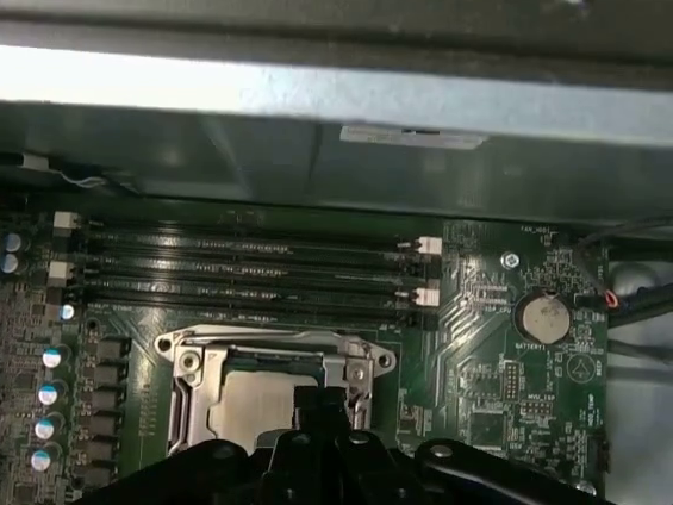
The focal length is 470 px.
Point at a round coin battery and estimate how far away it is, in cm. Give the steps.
Location: (542, 317)
Edges: (517, 303), (568, 329)
Size in pixels = sqrt((568 - 517)^2 + (329 - 303)^2) = 57 px
Actual size: about 2.3 cm
Distance = focal length * actual size / size in pixels = 470 * 2.3 / 57 = 19.0 cm
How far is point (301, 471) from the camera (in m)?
0.10
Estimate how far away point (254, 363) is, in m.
0.20
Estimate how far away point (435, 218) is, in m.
0.20
